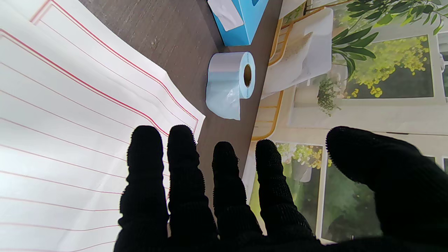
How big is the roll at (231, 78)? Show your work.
Real size ~ 12.0 cm
Opposite edges: (227, 118), (234, 52)
Size in pixels = sqrt((234 - 227)**2 + (118 - 52)**2) = 66 px
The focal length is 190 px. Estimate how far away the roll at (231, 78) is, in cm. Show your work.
Depth = focal length * real size / size in pixels = 190 * 12.0 / 66 = 34.5 cm
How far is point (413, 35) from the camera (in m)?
0.48
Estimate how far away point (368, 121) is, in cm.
45.9
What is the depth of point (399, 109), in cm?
43.6
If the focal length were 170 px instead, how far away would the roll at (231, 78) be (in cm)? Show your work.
Depth = focal length * real size / size in pixels = 170 * 12.0 / 66 = 30.9 cm
